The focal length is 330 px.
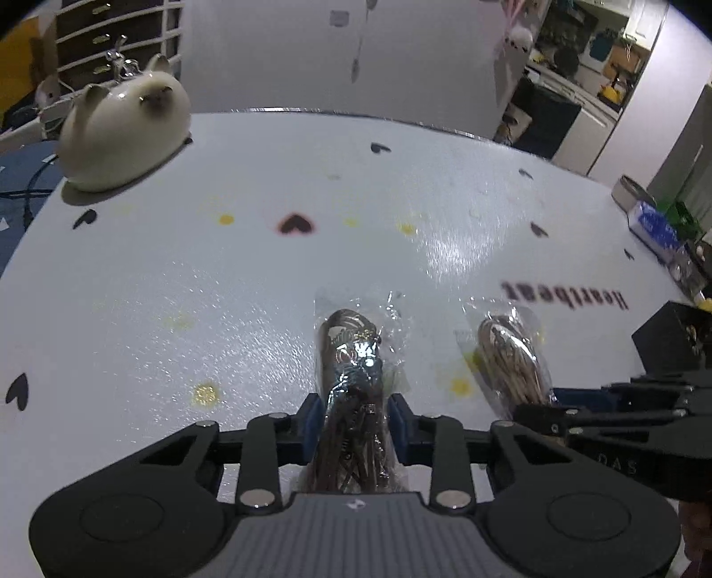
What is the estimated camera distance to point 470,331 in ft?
0.789

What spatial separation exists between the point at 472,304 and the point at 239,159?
0.926 ft

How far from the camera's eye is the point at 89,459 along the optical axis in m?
0.135

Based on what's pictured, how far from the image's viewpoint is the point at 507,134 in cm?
110.0

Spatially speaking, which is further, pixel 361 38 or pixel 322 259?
pixel 361 38

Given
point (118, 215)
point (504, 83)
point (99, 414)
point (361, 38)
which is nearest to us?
point (99, 414)

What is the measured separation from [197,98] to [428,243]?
997 millimetres

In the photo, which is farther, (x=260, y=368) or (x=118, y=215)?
(x=118, y=215)

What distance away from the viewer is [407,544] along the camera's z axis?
0.046m

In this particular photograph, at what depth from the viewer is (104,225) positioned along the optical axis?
233mm

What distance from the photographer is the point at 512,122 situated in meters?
1.058

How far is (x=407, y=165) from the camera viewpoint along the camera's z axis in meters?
0.371

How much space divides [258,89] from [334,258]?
3.058 ft

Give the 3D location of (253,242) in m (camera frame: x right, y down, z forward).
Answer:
(-0.081, -0.063, 0.251)

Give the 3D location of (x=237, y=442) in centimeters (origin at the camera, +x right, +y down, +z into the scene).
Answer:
(-3.4, 3.5, 8.7)

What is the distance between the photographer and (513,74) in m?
0.834

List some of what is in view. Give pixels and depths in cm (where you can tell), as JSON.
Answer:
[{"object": "black box", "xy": [671, 340]}, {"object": "white table", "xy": [187, 289], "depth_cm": 21.4}]

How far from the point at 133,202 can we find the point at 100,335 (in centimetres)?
15.2
